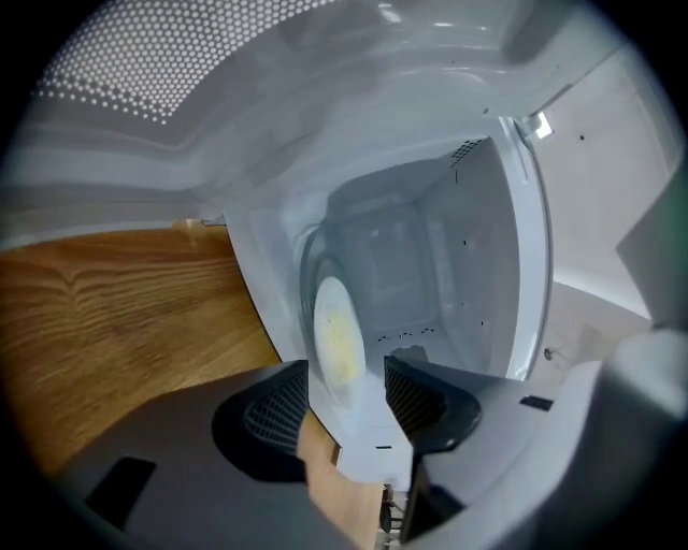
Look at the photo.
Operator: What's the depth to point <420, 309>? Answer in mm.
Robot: Looks like 354 mm.
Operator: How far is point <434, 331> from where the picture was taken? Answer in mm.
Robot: About 326 mm from the camera.
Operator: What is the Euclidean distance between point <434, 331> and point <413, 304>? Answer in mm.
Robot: Around 77 mm.
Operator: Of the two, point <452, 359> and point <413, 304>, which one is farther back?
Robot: The farther one is point <413, 304>.
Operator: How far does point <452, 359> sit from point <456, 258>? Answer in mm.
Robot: 185 mm or so.
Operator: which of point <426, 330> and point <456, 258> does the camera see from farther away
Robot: Looks like point <426, 330>.
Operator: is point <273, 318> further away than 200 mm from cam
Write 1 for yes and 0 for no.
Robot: 0
